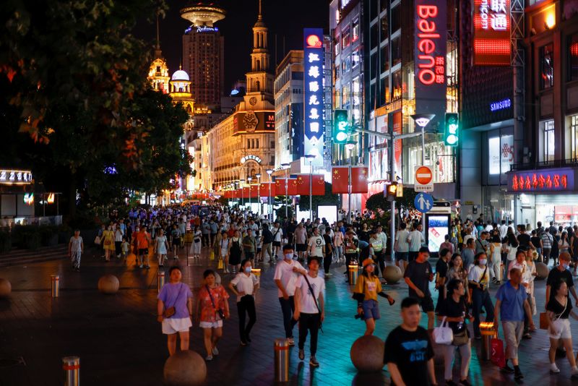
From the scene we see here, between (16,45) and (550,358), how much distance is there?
8.18 m

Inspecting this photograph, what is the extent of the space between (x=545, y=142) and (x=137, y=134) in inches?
1425

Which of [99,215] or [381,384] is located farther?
[99,215]

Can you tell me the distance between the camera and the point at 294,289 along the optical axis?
11750 mm

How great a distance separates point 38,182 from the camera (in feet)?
130

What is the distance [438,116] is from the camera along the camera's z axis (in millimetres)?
52875

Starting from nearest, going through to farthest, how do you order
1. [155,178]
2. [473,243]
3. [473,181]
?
[473,243]
[155,178]
[473,181]

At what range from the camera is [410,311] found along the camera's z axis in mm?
6242

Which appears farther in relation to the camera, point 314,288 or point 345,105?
point 345,105

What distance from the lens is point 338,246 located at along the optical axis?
2847cm

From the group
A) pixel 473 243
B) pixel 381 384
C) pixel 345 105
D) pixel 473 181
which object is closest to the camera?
pixel 381 384

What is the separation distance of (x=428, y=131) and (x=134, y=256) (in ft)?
99.1

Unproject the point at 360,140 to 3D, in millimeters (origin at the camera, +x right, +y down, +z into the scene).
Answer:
(6916, -5040, 68438)

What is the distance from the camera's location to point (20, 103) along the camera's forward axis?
7.56 m

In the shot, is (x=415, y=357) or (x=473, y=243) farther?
(x=473, y=243)

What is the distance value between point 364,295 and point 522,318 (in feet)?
8.08

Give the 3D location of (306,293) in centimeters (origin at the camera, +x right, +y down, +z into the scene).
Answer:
(27, 151, 1067)

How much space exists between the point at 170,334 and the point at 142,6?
484cm

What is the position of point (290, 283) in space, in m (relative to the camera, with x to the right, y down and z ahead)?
(0.03, 1.51, 11.81)

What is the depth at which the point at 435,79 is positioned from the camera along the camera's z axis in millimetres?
52562

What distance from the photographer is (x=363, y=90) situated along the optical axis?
67.0 metres

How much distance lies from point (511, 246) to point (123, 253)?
1776 centimetres

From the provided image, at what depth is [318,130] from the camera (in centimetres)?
7831
